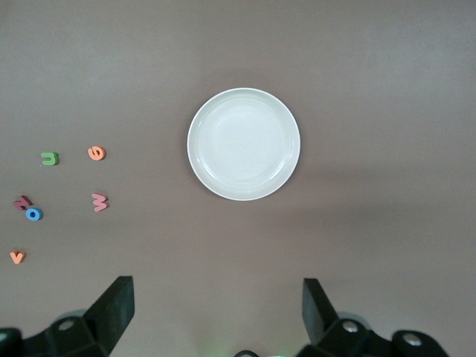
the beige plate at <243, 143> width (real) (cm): 20.0
